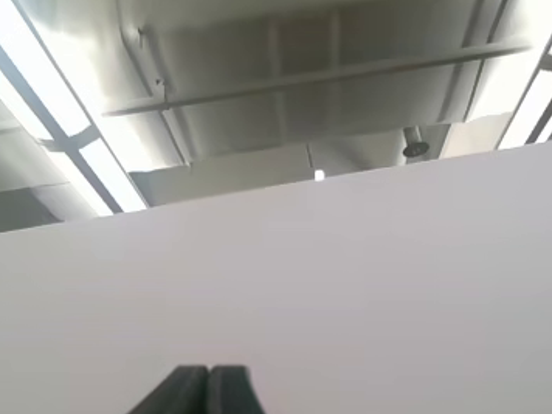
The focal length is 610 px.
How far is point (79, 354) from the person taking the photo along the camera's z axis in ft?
1.638

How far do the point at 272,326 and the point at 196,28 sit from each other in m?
1.809

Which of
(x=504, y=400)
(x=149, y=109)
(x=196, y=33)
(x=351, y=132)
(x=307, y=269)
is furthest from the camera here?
(x=351, y=132)

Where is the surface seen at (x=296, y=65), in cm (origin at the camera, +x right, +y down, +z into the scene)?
(8.2, -54.8, 238.9)

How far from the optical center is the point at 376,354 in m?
0.482

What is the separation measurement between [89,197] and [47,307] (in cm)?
233.1

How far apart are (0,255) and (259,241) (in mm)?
236

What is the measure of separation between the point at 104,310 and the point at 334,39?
1.940 m

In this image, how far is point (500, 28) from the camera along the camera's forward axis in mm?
2319

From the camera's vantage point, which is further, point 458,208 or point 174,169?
point 174,169

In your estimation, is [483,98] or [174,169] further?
[174,169]

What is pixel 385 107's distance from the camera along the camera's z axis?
273.7 cm

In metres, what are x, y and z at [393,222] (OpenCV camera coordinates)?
(0.102, 0.014, 0.526)

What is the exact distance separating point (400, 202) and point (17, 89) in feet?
5.855

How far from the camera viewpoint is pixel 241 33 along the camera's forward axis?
86.11 inches

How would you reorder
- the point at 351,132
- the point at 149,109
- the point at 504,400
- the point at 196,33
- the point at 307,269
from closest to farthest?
the point at 504,400
the point at 307,269
the point at 196,33
the point at 149,109
the point at 351,132

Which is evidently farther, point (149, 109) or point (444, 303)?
point (149, 109)

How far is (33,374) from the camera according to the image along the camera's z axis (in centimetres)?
49.4

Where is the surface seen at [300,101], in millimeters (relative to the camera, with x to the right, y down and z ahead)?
(103, -449, 2617)

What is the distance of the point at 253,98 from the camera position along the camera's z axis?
2.547 meters

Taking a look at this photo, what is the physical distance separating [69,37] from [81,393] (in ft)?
6.103

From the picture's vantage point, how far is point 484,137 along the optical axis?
118.72 inches

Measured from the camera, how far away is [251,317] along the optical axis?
502 millimetres
